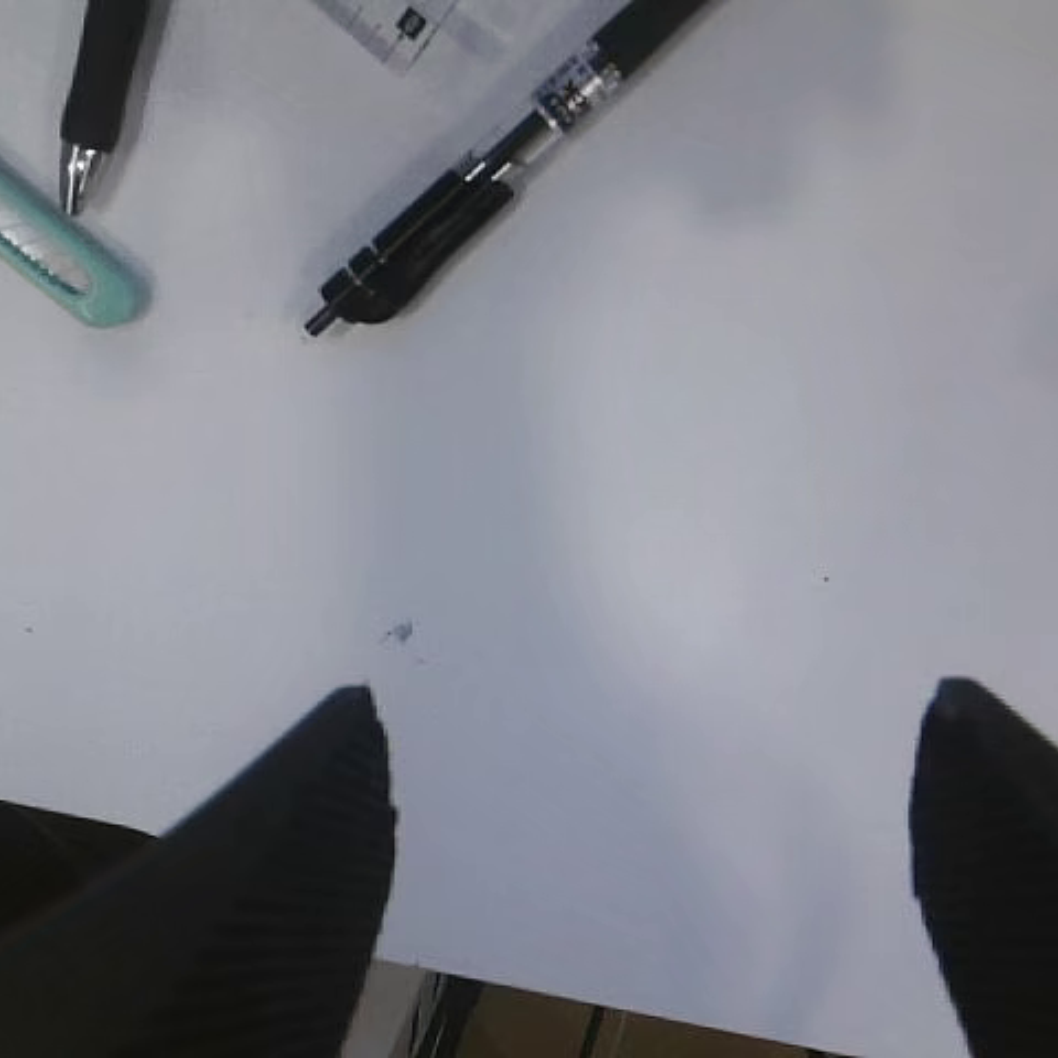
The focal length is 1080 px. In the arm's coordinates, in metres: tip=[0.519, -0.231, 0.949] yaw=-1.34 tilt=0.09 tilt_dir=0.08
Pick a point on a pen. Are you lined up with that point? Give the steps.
Pen: pixel (508, 155)
Where the gripper would land: (626, 379)
Gap right in the image: about -0.027 m
Gap up in the image: about 0.052 m
Image right, in the arm's axes = (cos(yaw), sin(yaw)) = (cos(-1.34), sin(-1.34)) = (0.229, -0.973)
Image up, in the arm's axes = (-sin(yaw), cos(yaw)) = (0.973, 0.229)
Move = gap right * image right + gap up * image up = -0.027 * (0.229, -0.973) + 0.052 * (0.973, 0.229) = (0.044, 0.038) m
New position = tip + move = (0.519, -0.231) + (0.044, 0.038) = (0.563, -0.193) m
Distance to move = sqrt(0.044^2 + 0.038^2) = 0.058 m
Lined up (within 0.02 m)? 0.058 >= 0.02, so no
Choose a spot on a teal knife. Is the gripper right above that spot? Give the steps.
Teal knife: pixel (36, 219)
Where the gripper would land: (626, 379)
Gap right in the image: about -0.134 m
Gap up in the image: about 0.038 m
Image right, in the arm's axes = (cos(yaw), sin(yaw)) = (cos(-1.34), sin(-1.34)) = (0.229, -0.973)
Image up, in the arm's axes = (-sin(yaw), cos(yaw)) = (0.973, 0.229)
Move = gap right * image right + gap up * image up = -0.134 * (0.229, -0.973) + 0.038 * (0.973, 0.229) = (0.006, 0.139) m
New position = tip + move = (0.519, -0.231) + (0.006, 0.139) = (0.525, -0.092) m
Distance to move = sqrt(0.006^2 + 0.139^2) = 0.139 m
Lined up (within 0.02 m)? 0.139 >= 0.02, so no
